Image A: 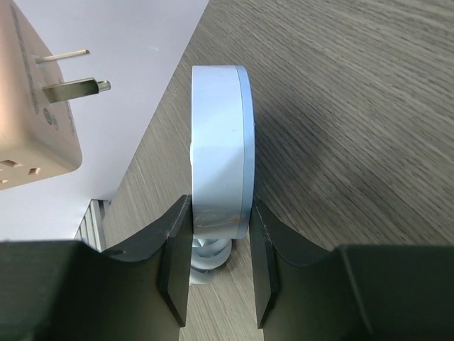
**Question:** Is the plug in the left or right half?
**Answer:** left

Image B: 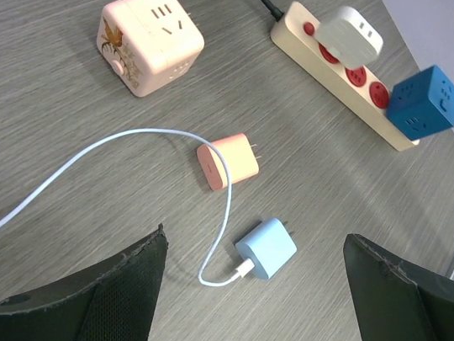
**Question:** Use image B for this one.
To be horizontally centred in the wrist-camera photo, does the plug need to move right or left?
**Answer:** right

